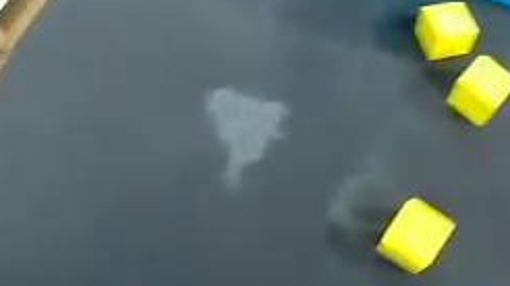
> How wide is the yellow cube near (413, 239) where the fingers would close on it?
Best guess: 3.1 centimetres.
